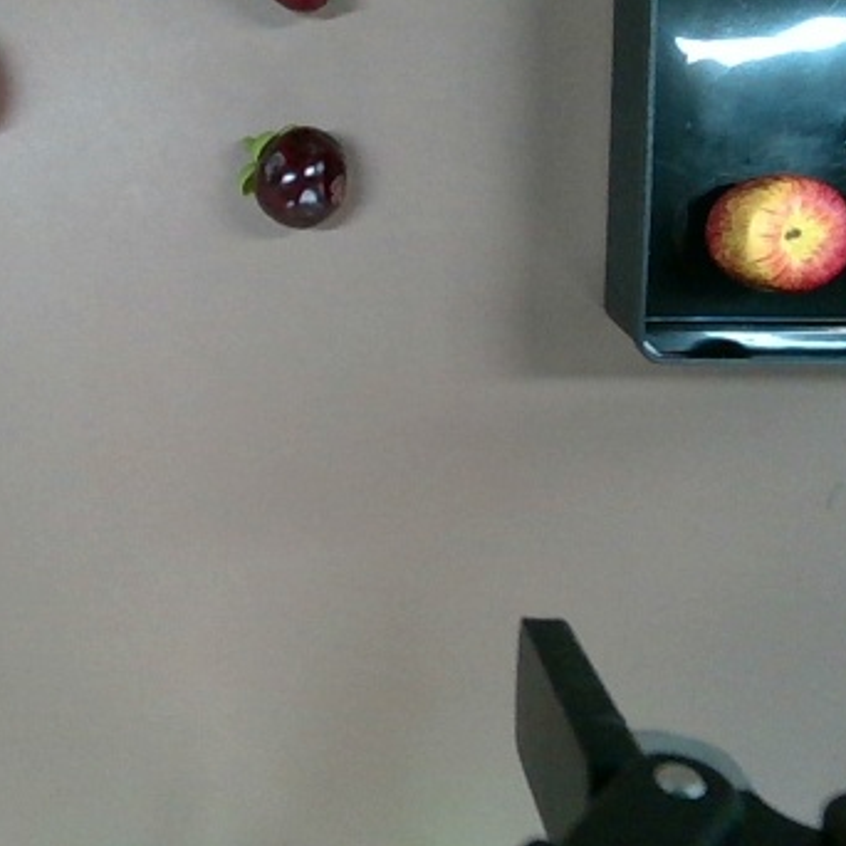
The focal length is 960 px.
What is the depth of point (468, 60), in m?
0.604
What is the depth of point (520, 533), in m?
0.642
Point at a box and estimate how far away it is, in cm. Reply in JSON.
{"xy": [750, 72], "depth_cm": 59.4}
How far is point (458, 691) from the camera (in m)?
0.659
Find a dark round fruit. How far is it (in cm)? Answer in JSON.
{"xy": [295, 176], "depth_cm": 56.8}
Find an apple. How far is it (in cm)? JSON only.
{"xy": [777, 231], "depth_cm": 54.1}
